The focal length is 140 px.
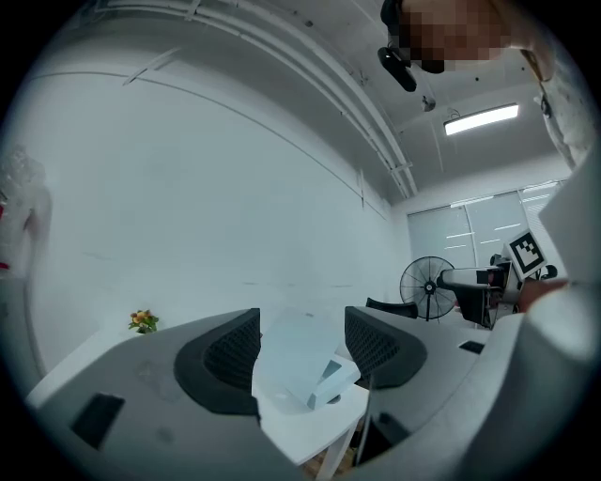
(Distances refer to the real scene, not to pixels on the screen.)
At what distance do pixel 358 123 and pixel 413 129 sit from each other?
1.66 metres

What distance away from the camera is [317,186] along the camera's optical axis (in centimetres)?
114.4

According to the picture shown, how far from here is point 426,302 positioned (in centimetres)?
133.6

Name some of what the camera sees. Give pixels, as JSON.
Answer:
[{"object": "box", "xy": [302, 371]}]

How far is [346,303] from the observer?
3.809ft

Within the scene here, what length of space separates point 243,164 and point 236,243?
0.47m

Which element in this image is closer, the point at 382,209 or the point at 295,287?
the point at 295,287

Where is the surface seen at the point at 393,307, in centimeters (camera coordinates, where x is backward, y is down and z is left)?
(-68.3, 39.2, -52.5)

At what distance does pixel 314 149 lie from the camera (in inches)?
47.16

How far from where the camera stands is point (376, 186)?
216.5cm

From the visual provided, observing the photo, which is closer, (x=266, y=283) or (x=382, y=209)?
(x=266, y=283)

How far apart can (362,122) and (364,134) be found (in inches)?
6.49

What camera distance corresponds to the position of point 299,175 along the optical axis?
1.02m

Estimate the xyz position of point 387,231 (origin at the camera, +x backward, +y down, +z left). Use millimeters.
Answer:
(-2132, -131, -1402)

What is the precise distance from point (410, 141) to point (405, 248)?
2.08 m

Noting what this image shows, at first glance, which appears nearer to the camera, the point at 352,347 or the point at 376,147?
the point at 352,347

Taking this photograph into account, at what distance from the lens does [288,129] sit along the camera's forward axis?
1038mm

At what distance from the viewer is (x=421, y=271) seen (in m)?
1.47
